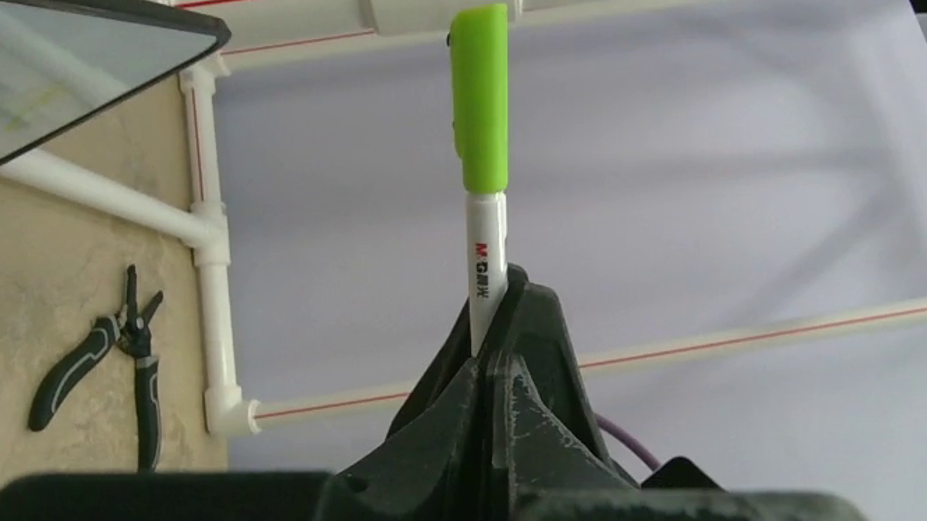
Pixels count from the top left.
* **the bright green cap est. width:** 0.012 m
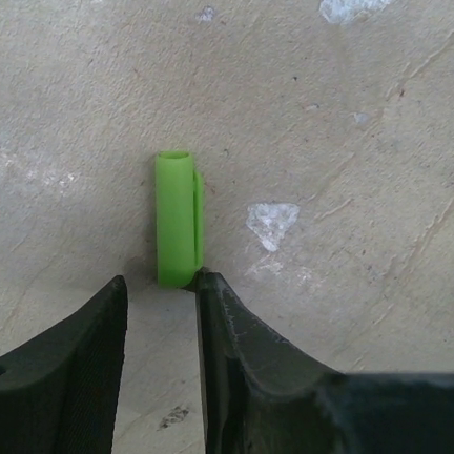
* **the green marker cap est. width:** 0.014 m
